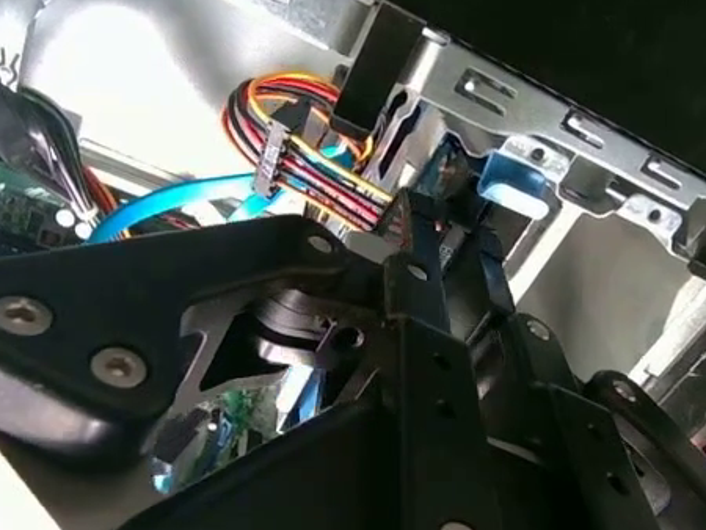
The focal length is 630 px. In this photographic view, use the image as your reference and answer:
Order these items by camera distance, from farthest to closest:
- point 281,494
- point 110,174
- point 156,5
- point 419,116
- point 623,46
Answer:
point 110,174 > point 156,5 > point 419,116 > point 623,46 > point 281,494

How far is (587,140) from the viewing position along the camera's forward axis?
12.9 cm

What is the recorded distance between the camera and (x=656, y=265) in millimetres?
197

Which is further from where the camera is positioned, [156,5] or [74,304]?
[156,5]

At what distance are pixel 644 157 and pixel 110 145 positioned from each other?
0.249 metres

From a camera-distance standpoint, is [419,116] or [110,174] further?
[110,174]

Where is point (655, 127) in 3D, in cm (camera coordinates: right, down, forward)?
(6.1, -2.8, 12.1)

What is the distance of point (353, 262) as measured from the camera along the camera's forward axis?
0.115 metres

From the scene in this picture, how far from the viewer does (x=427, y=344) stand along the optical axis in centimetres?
9.3

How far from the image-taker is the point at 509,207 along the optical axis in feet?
0.478

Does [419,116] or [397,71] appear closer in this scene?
[397,71]

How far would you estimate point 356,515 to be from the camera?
0.070m

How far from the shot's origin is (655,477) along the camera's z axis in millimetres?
101

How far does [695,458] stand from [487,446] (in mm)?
49

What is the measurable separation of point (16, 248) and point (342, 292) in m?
0.248

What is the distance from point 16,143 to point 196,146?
0.118 meters

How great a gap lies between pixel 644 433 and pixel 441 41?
8.0 cm

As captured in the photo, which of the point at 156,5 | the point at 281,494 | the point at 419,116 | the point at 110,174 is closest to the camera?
the point at 281,494

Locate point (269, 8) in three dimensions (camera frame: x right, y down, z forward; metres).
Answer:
(-0.015, -0.046, 0.114)

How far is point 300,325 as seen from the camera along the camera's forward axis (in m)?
0.107

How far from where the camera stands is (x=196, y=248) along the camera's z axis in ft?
0.317

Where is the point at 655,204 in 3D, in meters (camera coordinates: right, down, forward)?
(0.074, -0.015, 0.147)

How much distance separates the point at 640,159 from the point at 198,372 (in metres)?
0.100
